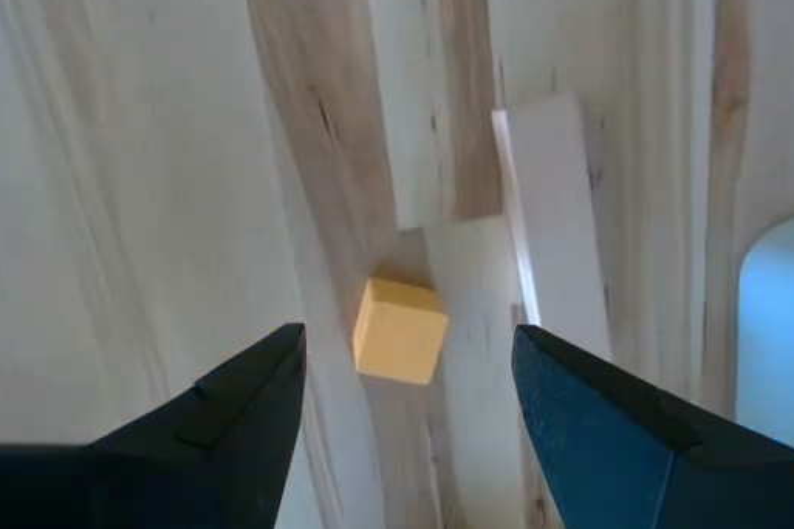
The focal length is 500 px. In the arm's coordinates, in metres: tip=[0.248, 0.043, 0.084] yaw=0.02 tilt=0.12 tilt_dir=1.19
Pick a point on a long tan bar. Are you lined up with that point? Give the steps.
Long tan bar: at (556, 212)
Where the gripper would land: (385, 249)
Gap right in the image ≈ 0.069 m
Gap up in the image ≈ 0.015 m
Image right, in the arm's axes = (cos(yaw), sin(yaw)) = (cos(0.02), sin(0.02)) = (1.000, 0.020)
Image up, in the arm's axes = (-sin(yaw), cos(yaw)) = (-0.020, 1.000)
Move = gap right × image right + gap up × image up = 0.069 × (1.000, 0.020) + 0.015 × (-0.020, 1.000) = (0.069, 0.016) m
Goal = tip + move = (0.248, 0.043) + (0.069, 0.016) = (0.317, 0.059) m
Length of the move = √(0.069² + 0.016²) = 0.071 m
Lined up (within 0.02 m)? 0.071 ≥ 0.02, so no
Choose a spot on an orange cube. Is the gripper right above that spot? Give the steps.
Orange cube: at (398, 330)
Where the gripper would land: (385, 249)
Gap right in the image ≈ 0.003 m
Gap up in the image ≈ -0.026 m
Image right, in the arm's axes = (cos(yaw), sin(yaw)) = (cos(0.02), sin(0.02)) = (1.000, 0.020)
Image up, in the arm's axes = (-sin(yaw), cos(yaw)) = (-0.020, 1.000)
Move = gap right × image right + gap up × image up = 0.003 × (1.000, 0.020) + (-0.026) × (-0.020, 1.000) = (0.004, -0.026) m
Goal = tip + move = (0.248, 0.043) + (0.004, -0.026) = (0.252, 0.017) m
Length of the move = √(0.004² + (-0.026)²) = 0.026 m
Lined up (within 0.02 m)? 0.026 ≥ 0.02, so no
